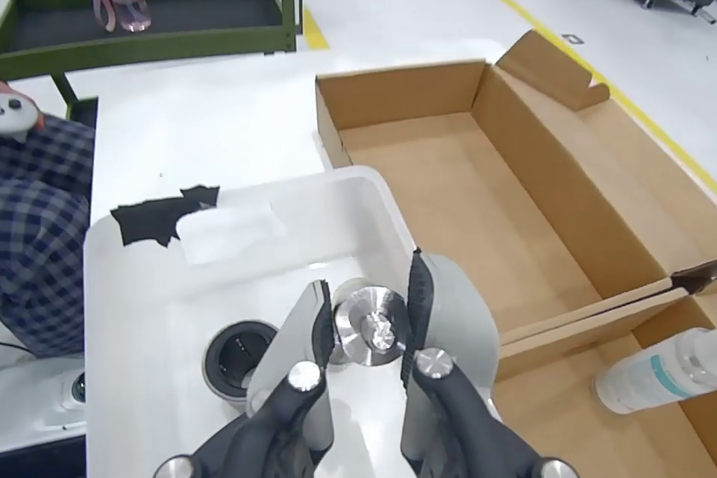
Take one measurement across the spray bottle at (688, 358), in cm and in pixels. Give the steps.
Real size ~ 4.2 cm
Edge pixels: (680, 332), (701, 395)
Size in the image = sqrt((701 - 680)**2 + (395 - 332)**2) = 66 px
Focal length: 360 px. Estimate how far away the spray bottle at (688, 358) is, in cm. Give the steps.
Depth = focal length * real size / size in the image = 360 * 4.2 / 66 = 22.9 cm
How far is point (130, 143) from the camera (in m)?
0.394
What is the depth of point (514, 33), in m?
1.999
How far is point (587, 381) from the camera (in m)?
0.298
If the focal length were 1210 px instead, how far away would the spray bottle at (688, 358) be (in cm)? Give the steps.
Depth = focal length * real size / size in the image = 1210 * 4.2 / 66 = 77.0 cm
